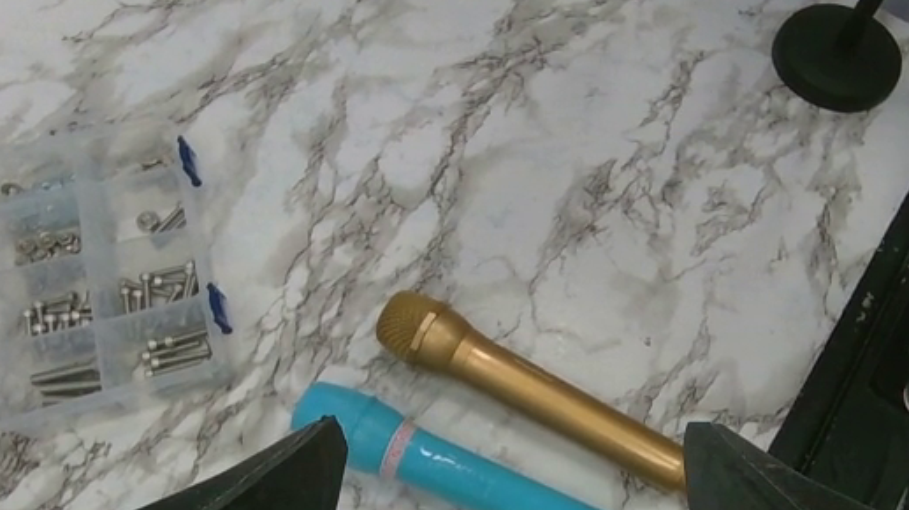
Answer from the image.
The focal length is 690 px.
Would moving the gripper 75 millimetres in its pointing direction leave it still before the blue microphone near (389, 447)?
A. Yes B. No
A.

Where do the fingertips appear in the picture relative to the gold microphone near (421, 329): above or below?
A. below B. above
A.

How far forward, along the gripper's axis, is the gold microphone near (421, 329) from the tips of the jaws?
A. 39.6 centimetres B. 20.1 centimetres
B.

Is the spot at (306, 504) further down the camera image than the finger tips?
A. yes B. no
A.

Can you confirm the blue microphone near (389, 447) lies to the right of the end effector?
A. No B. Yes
A.

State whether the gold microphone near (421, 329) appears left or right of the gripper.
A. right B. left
B.

